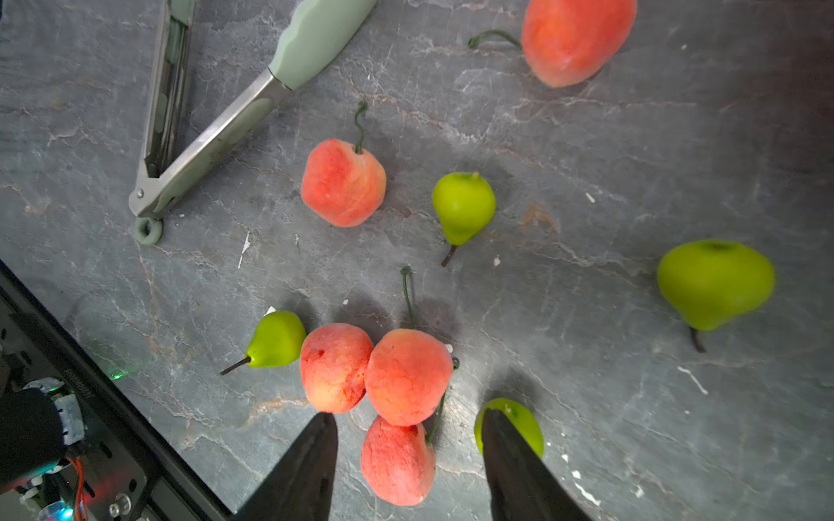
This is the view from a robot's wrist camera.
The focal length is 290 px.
**Question:** Suppose the pear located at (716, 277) is dragged straight away from the peach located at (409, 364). Which way does it move in the camera's view, right or left?
**Answer:** right

**Question:** Shifting the gripper to the camera's left: is that moving closer to the pear?
**Answer:** no

**Question:** With image rows numbered from the top starting at zero, is the row number of the peach smaller than that of the pear?
**Answer:** no

